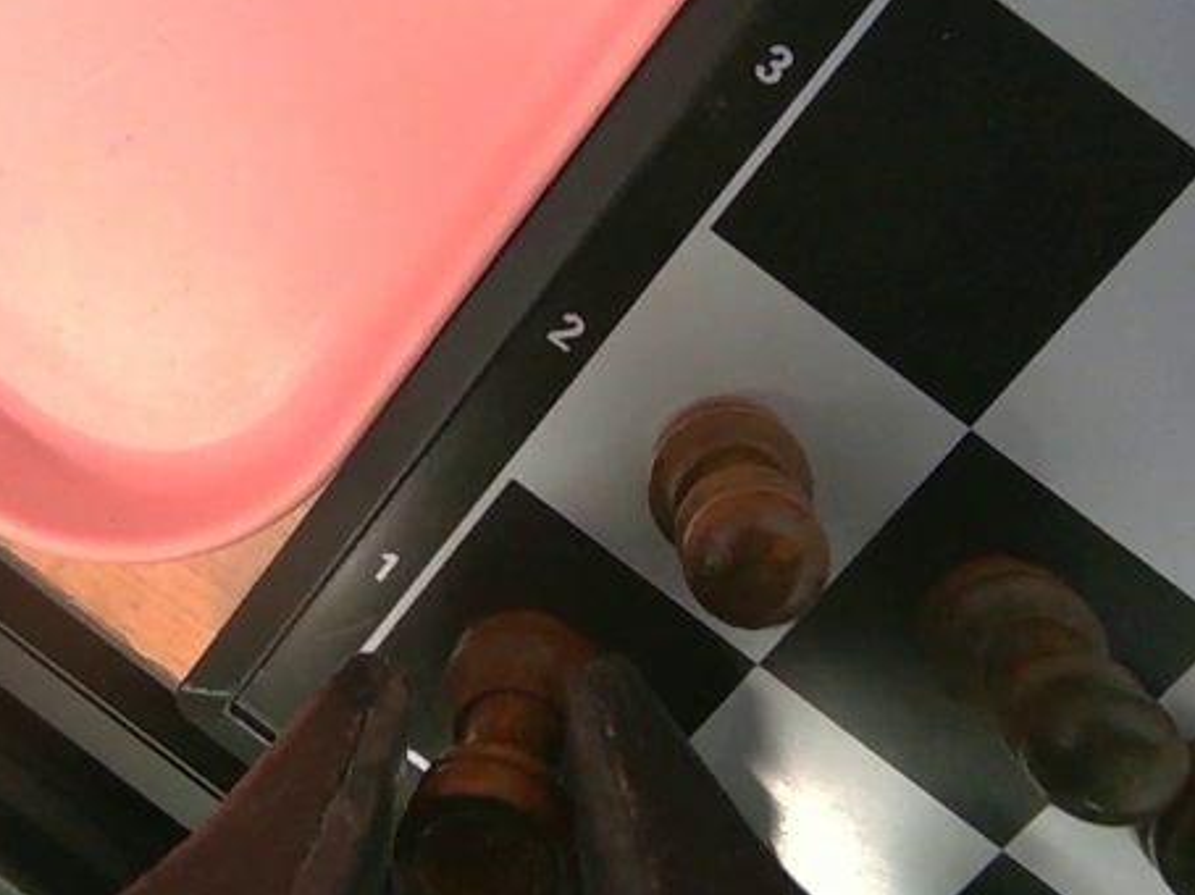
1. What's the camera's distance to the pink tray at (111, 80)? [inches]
about 4.6in
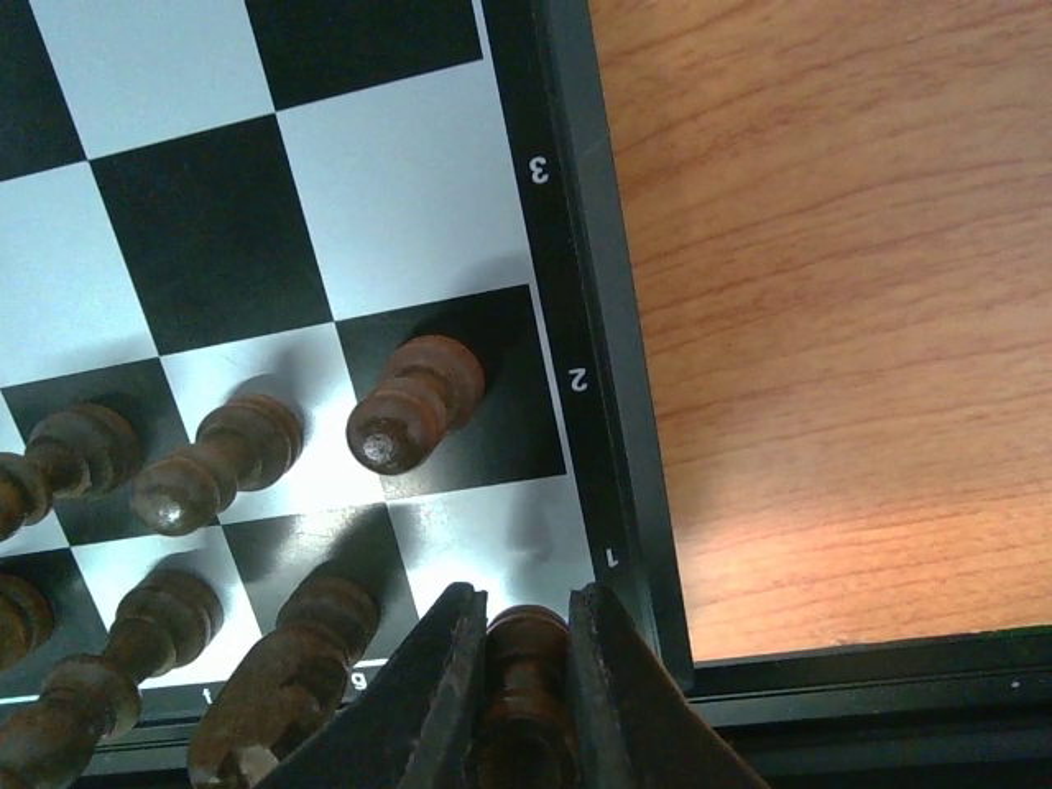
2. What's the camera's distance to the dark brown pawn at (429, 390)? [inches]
about 3.3in
